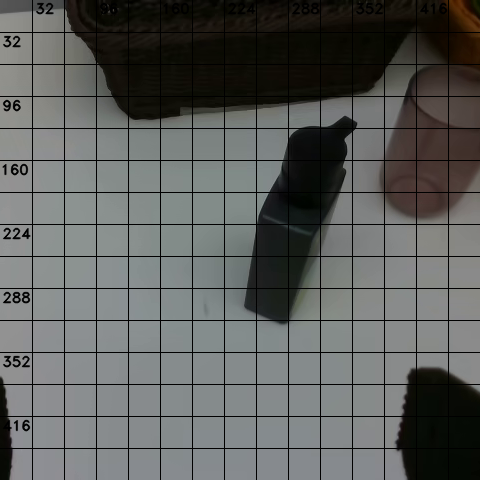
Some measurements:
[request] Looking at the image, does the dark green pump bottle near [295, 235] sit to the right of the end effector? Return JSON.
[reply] {"result": true}
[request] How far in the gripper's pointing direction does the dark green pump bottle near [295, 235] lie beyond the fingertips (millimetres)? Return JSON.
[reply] {"result_mm": 201}
